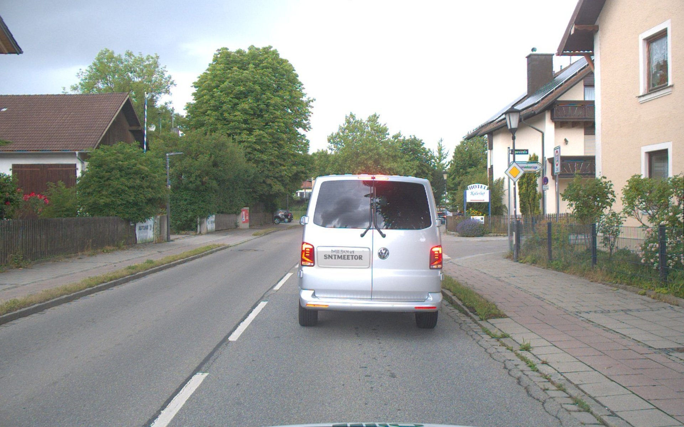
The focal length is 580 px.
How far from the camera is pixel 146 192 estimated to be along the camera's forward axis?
21.1 metres

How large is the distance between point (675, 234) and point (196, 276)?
9844 mm

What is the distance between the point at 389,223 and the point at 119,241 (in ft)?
51.2

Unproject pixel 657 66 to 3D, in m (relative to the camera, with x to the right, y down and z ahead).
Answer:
(8.02, -3.55, 14.91)

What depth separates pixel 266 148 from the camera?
45.2 meters

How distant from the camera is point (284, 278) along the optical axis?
13.1 metres

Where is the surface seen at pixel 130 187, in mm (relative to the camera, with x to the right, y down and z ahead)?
(-7733, -776, 20452)

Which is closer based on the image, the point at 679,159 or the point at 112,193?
the point at 679,159

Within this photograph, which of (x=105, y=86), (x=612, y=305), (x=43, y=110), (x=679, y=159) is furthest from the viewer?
(x=105, y=86)

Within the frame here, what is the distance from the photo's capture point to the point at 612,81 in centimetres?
1652

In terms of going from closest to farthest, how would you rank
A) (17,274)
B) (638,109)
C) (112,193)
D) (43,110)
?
(17,274) < (638,109) < (112,193) < (43,110)

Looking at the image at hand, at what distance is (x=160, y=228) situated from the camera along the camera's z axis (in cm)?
2538

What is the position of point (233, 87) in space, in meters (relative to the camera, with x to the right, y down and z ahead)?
(-8.99, -9.24, 45.20)

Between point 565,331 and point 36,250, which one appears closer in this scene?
point 565,331

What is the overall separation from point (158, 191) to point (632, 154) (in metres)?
16.1

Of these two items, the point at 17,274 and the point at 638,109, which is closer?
the point at 17,274

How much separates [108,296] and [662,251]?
371 inches

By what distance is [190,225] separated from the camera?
3367 centimetres

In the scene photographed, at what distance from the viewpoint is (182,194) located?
1278 inches

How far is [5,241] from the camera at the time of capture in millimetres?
13069

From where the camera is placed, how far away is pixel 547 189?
29447 millimetres

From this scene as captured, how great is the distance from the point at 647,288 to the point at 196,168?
26326 mm

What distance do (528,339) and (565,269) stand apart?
23.2 ft
